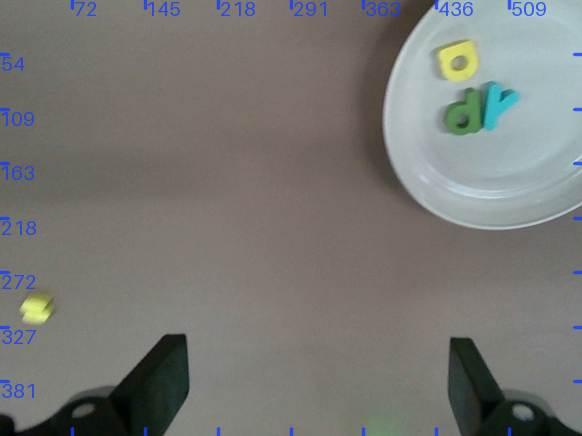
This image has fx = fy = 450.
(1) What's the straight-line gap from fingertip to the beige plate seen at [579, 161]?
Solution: 27.2 cm
